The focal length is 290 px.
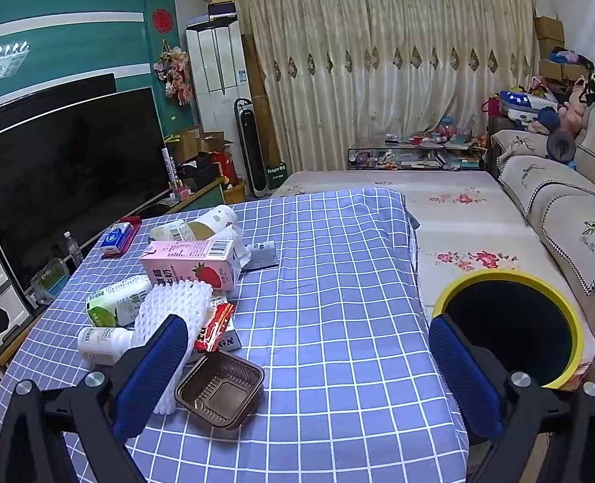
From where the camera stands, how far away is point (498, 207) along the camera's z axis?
1477 millimetres

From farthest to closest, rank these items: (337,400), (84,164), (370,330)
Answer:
(84,164) > (370,330) > (337,400)

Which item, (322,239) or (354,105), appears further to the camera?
(354,105)

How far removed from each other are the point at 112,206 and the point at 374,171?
6.638 feet

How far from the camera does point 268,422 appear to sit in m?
0.208

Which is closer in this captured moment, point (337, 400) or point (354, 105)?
point (337, 400)

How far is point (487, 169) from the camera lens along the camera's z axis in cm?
202.9

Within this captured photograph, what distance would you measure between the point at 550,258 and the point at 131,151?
2.491m

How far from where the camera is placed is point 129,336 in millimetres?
260

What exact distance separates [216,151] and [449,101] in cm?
214.7

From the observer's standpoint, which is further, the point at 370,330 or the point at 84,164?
the point at 84,164

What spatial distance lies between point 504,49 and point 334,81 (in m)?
1.706

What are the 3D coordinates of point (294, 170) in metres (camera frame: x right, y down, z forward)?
(-0.030, -0.739, 2.999)

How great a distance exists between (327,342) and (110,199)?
1.827 meters

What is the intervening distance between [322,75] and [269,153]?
93.2cm

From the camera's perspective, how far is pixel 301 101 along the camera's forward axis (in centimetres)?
263.8

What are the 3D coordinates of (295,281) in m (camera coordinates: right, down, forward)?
(-0.003, 0.051, 0.370)

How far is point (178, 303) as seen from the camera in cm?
26.1

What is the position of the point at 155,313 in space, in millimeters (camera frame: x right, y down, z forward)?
(-142, 72, 262)

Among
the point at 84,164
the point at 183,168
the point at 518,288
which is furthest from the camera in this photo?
the point at 183,168

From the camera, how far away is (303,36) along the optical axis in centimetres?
228.3

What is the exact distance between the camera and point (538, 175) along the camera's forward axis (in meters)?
1.154

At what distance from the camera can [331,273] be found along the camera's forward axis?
0.374m
